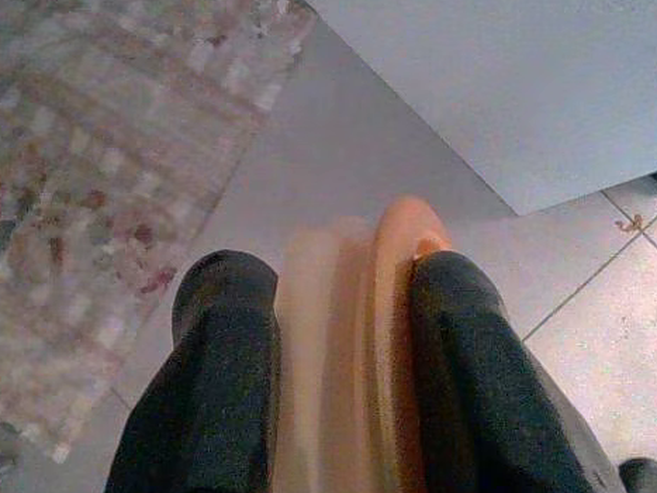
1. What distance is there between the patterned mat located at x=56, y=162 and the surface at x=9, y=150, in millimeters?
Approximately 67 millimeters.
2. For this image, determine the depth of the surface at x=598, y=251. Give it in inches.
Depth: 26.5 inches.
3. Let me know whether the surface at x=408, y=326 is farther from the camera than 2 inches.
Yep.
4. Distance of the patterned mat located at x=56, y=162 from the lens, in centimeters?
The depth is 70.4 centimeters.
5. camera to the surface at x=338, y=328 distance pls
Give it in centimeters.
Somewhere near 7.9 centimeters.
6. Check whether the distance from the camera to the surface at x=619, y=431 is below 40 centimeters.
Nope.
